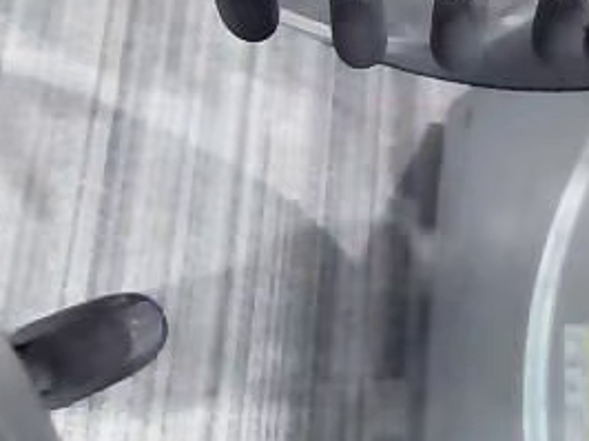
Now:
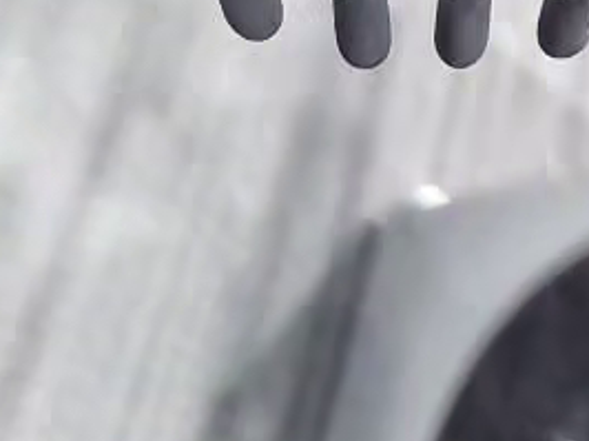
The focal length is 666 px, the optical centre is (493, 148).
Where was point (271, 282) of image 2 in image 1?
[335, 217]
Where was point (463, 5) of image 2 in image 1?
on the gripper
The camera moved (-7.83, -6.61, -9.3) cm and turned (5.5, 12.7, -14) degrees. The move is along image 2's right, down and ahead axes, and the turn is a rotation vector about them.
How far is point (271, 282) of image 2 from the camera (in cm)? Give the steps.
Same point in image 1: (335, 217)
Lens distortion: small
Corrected for the turn = (335, 217) rotated by (-5.5, -12.7, 14) degrees = (144, 227)
Shift in x = 144 - 271 = -127 px
Pixels from centre = 144 - 493 = -349 px
Depth = (focal length * move right - pixels from centre * move ahead) / shift = (666 * (-7.83) - (-349) * (-9.3)) / (-127) = (-5214.78 - 3245.7) / (-127) = -8460.48 / (-127) = 66.6 cm
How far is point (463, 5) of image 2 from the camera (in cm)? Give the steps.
Same point in image 1: it moves with the camera, so can't triangulate
Estimated depth: about 17.8 cm
